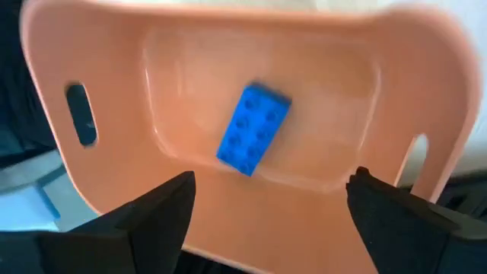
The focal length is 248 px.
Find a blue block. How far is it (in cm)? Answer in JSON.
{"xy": [252, 130], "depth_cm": 16.3}
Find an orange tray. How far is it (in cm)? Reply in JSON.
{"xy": [228, 90], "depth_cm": 17.8}
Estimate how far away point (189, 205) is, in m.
0.099
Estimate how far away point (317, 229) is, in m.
0.163
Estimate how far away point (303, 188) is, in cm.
18.7
